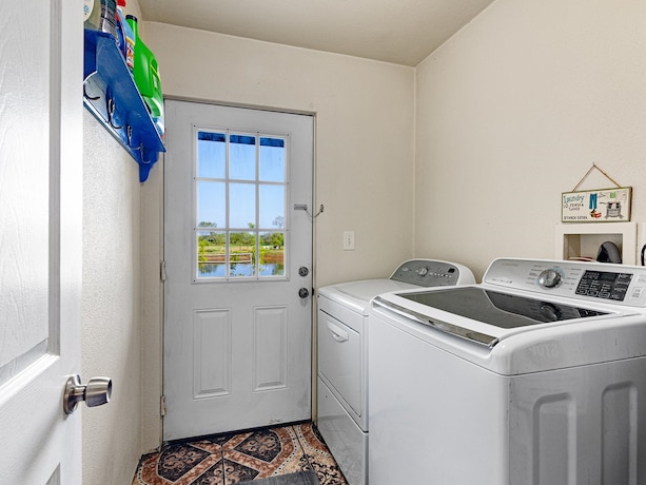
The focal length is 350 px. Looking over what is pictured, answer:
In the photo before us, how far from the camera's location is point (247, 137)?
2134mm

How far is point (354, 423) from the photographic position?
1595 mm

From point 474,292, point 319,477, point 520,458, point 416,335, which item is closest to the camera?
point 520,458

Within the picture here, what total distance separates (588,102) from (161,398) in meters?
2.46

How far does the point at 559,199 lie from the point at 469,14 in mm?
1125

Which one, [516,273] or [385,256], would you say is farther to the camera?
[385,256]

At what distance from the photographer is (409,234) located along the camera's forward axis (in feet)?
7.99

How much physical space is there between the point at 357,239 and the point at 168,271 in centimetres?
117

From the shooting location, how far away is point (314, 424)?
2.22m

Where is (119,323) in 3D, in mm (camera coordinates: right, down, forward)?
(-830, 329, 1421)

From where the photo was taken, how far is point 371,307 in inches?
56.1

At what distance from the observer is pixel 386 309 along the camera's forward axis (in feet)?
4.26

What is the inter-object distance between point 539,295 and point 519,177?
2.10ft

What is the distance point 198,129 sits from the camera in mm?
2041

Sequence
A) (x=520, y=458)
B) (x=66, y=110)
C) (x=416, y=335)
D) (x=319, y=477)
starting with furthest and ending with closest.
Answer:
(x=319, y=477)
(x=416, y=335)
(x=520, y=458)
(x=66, y=110)

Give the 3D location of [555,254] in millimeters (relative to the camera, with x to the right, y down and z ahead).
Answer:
(950, 49, 1441)

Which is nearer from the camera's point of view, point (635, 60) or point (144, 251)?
point (635, 60)

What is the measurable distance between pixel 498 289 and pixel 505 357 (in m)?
0.71

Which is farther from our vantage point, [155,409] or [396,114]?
[396,114]

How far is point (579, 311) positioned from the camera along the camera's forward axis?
1028mm

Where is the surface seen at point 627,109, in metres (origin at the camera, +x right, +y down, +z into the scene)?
(1.04, -0.45, 1.21)

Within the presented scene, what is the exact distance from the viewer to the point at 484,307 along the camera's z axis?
1.16 metres

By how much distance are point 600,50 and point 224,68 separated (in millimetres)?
1780
